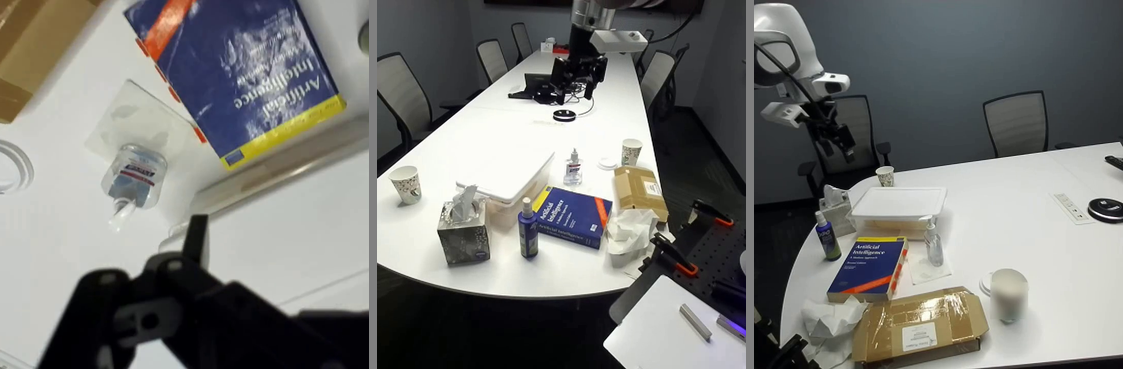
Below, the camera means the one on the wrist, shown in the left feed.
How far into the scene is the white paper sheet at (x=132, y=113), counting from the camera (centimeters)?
approx. 54.8 cm
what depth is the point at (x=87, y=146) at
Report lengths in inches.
approx. 22.9 in
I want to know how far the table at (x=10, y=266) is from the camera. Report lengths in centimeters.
approx. 70.8 cm
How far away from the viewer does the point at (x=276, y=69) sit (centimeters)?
approx. 46.3 cm
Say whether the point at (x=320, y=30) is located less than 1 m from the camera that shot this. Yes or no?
yes
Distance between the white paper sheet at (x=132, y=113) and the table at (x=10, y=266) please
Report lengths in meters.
approx. 0.372 m
